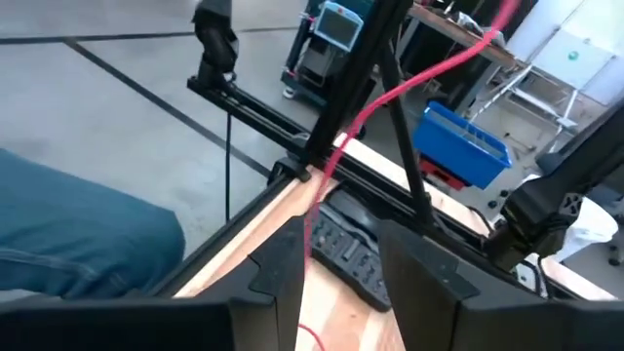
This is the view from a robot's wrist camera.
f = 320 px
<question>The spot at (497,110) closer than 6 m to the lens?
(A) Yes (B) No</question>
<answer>A</answer>
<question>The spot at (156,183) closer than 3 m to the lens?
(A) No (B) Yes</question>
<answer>B</answer>
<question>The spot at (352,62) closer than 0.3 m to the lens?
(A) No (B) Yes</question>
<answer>A</answer>
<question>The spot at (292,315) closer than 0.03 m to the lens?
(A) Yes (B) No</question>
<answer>B</answer>
